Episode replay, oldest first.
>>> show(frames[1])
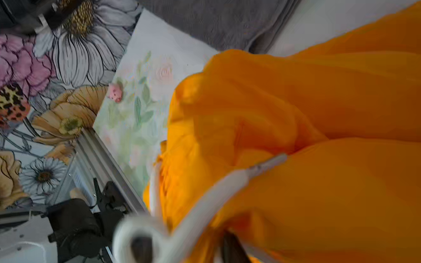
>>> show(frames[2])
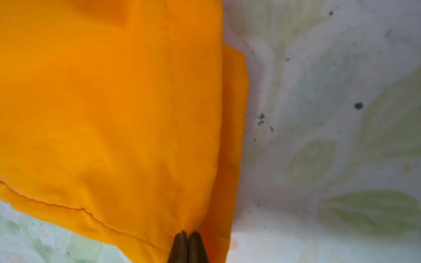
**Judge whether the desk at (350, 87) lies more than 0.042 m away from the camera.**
Yes

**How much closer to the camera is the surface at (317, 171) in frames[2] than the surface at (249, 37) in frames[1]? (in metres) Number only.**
0.207

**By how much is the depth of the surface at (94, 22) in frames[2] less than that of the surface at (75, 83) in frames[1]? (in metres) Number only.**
0.432

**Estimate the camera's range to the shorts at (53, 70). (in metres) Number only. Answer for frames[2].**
0.105

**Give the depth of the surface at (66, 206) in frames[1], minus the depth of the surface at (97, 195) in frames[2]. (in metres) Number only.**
0.214

